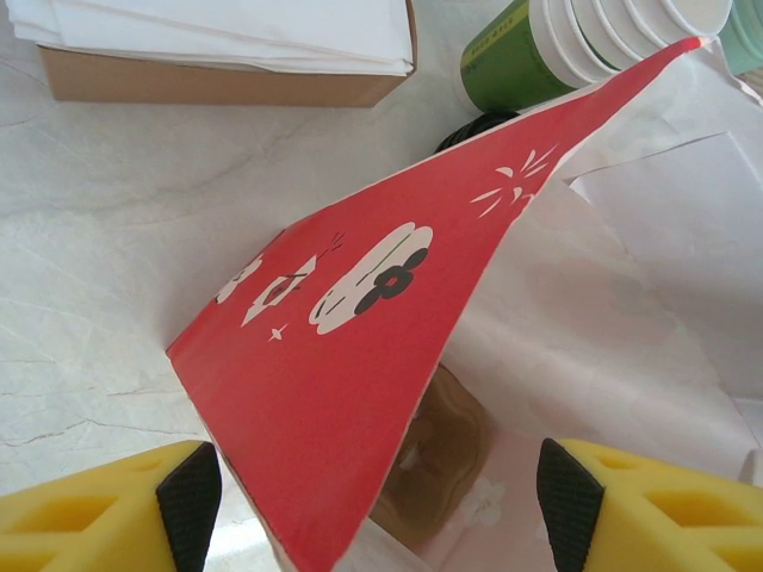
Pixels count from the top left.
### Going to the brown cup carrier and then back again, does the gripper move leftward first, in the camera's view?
No.

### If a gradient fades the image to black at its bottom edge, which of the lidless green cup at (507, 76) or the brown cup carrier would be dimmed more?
The brown cup carrier.

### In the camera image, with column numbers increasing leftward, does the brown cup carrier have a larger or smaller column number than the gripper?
Smaller.

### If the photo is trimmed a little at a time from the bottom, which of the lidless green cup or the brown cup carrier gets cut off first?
The brown cup carrier.

